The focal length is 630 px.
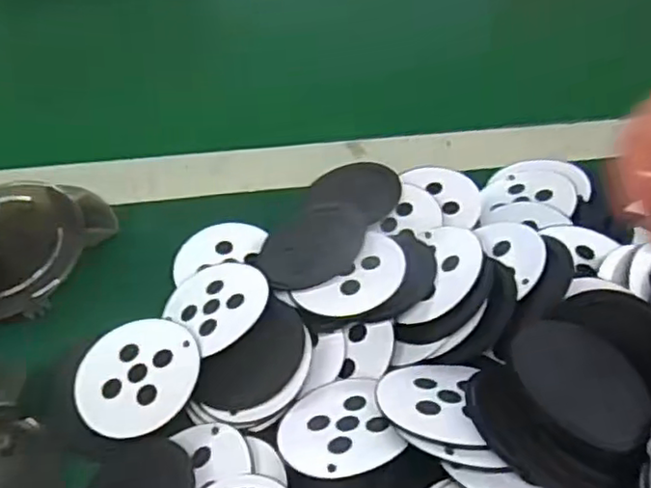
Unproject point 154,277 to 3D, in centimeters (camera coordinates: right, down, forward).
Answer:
(-9.8, 1.9, 36.4)

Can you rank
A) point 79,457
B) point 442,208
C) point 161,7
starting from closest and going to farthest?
point 79,457 < point 442,208 < point 161,7

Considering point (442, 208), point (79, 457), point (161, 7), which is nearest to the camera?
point (79, 457)

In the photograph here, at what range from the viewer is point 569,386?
0.258 m

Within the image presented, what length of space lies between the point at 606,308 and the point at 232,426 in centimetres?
18.4

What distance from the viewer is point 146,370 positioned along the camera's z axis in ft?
1.034

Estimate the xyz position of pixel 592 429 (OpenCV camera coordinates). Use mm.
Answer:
(105, 73, 246)

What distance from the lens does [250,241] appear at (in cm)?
37.8

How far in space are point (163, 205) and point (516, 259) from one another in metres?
0.215

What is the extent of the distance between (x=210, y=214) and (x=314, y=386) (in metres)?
0.138

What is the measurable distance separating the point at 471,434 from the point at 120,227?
239mm

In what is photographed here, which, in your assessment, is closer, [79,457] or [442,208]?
[79,457]

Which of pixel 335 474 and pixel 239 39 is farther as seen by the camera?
pixel 239 39

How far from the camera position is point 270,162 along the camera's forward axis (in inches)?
16.78

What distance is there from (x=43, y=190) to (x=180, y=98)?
63.0 centimetres

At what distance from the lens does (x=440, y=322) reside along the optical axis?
313mm

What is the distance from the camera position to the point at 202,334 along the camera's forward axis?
1.066ft

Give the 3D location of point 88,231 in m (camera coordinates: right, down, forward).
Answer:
(-0.138, -0.007, 0.370)

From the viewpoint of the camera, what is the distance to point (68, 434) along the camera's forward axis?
303 mm

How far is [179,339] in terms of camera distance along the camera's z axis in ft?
1.060

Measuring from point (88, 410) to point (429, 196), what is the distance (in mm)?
221

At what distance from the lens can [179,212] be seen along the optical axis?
39.4 cm

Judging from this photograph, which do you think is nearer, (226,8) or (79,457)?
(79,457)
